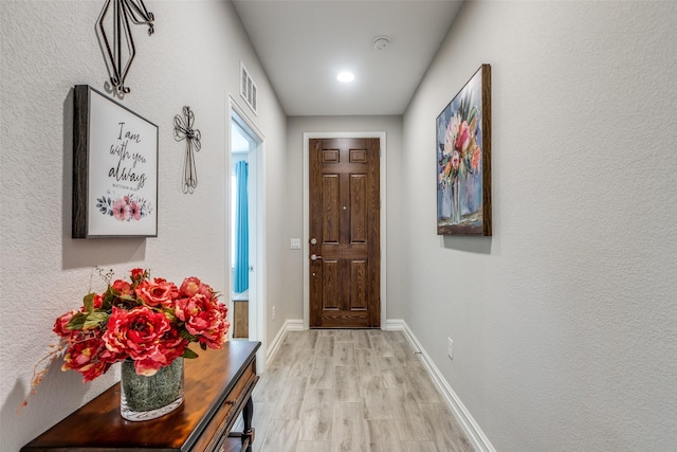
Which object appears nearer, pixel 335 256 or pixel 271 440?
pixel 271 440

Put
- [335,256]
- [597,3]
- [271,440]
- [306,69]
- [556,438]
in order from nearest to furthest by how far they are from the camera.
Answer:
[597,3], [556,438], [271,440], [306,69], [335,256]

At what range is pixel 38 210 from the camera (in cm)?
77

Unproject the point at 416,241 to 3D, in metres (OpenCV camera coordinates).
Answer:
(0.77, 0.16, 3.35)

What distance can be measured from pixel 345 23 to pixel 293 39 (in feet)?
1.38

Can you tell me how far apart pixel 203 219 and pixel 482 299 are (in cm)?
151

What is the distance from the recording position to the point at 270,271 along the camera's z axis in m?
3.18

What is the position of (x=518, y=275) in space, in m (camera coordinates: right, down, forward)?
(0.76, 0.21, 1.43)

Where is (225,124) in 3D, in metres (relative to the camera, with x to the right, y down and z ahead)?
(-0.67, -0.61, 2.02)

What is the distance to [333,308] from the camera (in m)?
4.10

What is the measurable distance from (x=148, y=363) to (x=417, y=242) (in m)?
2.84

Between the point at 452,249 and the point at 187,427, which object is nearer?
the point at 187,427

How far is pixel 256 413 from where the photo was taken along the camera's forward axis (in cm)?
222

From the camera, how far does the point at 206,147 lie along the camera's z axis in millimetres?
1739

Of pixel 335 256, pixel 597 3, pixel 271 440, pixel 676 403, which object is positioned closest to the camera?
pixel 676 403

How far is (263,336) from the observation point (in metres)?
2.92

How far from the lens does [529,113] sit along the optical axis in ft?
4.45

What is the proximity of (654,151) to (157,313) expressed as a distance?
1233 millimetres

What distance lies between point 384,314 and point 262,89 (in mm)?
2811

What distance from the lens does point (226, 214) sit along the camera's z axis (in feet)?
6.64

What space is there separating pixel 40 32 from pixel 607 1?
4.80ft

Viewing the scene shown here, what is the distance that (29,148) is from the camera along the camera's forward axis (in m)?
0.75

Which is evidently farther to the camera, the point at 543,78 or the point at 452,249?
the point at 452,249
